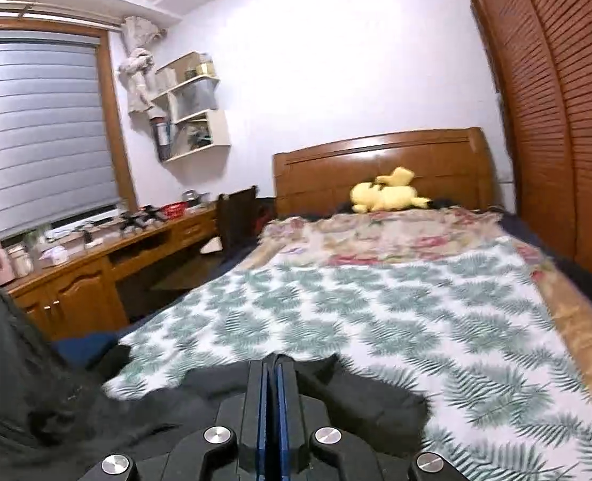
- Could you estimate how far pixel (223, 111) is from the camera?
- 2.16m.
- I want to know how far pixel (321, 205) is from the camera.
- 1.99m.
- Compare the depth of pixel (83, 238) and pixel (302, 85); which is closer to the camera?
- Pixel (83, 238).
